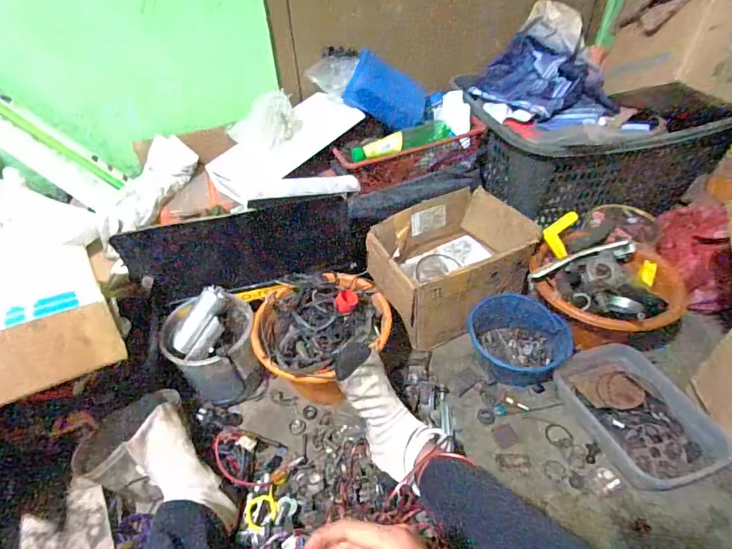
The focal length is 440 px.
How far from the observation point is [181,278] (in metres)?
0.83

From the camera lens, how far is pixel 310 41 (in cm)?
100.1

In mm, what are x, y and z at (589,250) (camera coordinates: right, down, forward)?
(447, -47, 909)

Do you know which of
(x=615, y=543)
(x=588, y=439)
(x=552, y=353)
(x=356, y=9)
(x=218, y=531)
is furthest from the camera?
(x=356, y=9)

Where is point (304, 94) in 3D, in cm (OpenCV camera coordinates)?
(-15.0, -43.5, 105.9)

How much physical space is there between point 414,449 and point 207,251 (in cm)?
52.2

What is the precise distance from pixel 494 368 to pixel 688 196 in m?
0.60

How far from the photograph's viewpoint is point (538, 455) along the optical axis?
2.549 feet

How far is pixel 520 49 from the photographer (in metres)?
1.11

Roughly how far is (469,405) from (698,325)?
0.52 metres

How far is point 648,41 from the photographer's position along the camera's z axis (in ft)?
3.08

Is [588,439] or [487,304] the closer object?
[588,439]

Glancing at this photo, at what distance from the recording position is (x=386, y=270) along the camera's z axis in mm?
890

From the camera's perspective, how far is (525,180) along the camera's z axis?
980mm

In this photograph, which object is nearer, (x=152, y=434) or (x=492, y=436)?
(x=152, y=434)

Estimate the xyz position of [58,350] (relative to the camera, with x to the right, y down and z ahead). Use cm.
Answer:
(-42.7, 10.6, 58.8)

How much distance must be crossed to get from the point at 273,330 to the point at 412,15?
0.81 metres

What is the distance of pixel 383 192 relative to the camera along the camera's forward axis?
0.96 meters

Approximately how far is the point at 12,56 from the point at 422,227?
0.89m

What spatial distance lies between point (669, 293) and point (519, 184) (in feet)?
1.17

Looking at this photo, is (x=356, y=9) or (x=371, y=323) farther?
(x=356, y=9)

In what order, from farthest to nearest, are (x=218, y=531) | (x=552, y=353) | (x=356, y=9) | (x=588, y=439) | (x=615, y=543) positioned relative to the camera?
(x=356, y=9), (x=552, y=353), (x=588, y=439), (x=615, y=543), (x=218, y=531)

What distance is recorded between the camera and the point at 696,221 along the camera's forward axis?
984 mm
